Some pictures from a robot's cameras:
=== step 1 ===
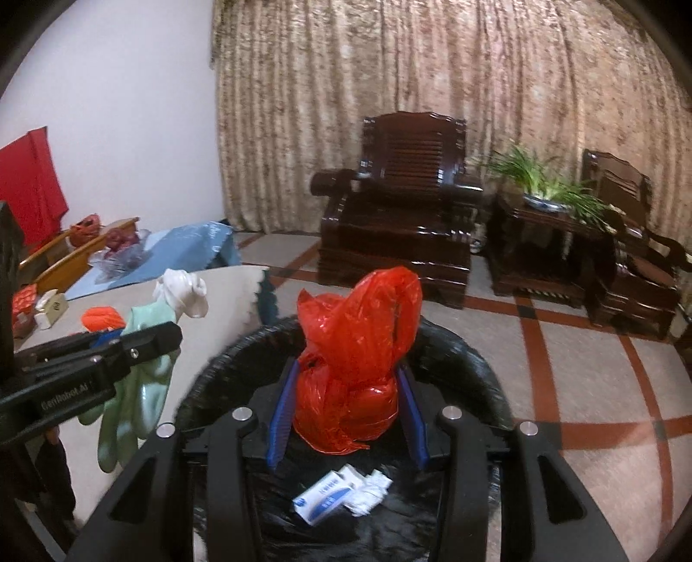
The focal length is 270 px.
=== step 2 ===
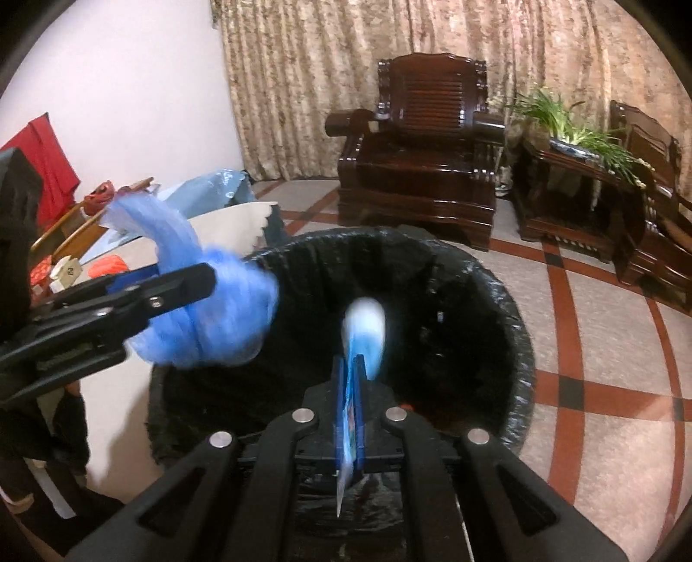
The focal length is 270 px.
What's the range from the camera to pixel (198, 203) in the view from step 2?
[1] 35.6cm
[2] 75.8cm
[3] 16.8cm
2
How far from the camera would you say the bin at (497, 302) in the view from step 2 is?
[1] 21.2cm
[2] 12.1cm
1
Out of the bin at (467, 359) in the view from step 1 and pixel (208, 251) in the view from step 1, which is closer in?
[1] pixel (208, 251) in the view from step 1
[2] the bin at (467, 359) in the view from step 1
2
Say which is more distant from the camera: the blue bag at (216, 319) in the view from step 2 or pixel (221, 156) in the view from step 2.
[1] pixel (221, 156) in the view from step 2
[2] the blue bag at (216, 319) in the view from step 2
1
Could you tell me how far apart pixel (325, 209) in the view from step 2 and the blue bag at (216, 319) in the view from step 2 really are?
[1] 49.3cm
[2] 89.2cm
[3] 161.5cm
3
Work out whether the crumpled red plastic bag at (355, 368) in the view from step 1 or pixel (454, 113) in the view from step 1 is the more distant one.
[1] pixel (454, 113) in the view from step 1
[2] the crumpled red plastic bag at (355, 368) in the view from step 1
1
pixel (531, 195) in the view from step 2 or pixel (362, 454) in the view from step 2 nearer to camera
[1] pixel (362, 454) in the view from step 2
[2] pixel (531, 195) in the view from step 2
1
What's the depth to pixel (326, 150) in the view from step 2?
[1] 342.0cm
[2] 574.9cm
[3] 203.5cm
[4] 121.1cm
3
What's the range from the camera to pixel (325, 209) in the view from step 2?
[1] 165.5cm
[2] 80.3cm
1
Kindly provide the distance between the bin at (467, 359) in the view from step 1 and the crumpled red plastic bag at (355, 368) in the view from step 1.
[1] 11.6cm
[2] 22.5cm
2
